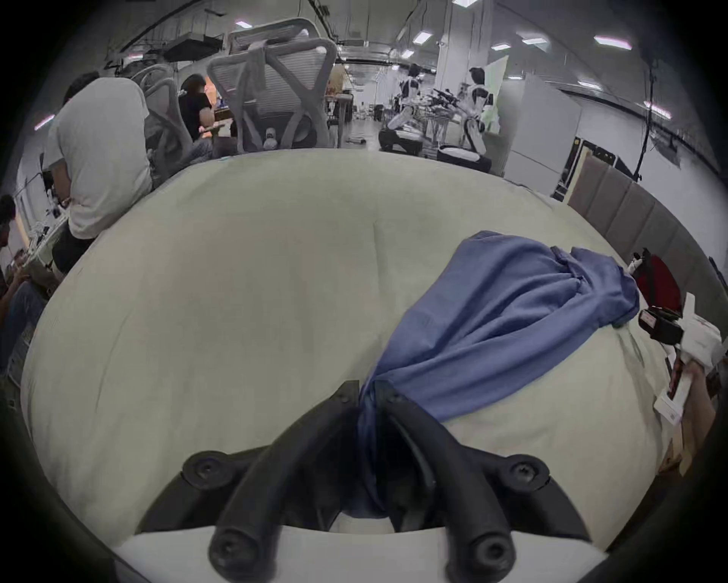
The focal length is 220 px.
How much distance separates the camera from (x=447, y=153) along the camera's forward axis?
85.84 inches

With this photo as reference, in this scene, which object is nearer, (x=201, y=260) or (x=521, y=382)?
(x=521, y=382)

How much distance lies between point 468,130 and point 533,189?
1.262 meters

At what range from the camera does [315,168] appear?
1.725ft

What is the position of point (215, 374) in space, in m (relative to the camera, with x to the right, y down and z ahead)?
(-0.127, 0.070, 0.148)

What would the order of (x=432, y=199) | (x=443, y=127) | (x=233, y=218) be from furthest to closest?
1. (x=443, y=127)
2. (x=432, y=199)
3. (x=233, y=218)

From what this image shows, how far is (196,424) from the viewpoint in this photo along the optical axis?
116 mm

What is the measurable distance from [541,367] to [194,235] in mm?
502

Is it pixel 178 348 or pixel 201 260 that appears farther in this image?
pixel 201 260

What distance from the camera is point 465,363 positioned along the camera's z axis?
15.1 centimetres

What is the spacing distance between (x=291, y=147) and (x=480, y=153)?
8.296 ft

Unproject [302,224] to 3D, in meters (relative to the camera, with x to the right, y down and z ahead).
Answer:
(-0.095, -0.104, 0.311)

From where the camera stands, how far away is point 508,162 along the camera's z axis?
6.922ft

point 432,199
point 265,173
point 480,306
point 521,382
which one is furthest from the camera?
point 265,173

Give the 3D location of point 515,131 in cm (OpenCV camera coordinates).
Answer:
(192.7, -205.9, 179.4)

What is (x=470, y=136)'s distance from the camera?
6.681 feet

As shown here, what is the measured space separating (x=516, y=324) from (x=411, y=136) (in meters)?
3.497

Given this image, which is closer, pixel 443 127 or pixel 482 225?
pixel 482 225

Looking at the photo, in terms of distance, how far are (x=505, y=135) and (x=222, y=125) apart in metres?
3.253

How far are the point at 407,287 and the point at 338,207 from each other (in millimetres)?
211

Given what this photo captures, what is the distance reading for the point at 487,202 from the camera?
47.4 cm

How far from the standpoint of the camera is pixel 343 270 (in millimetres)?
246

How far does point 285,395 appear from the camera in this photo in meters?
0.147
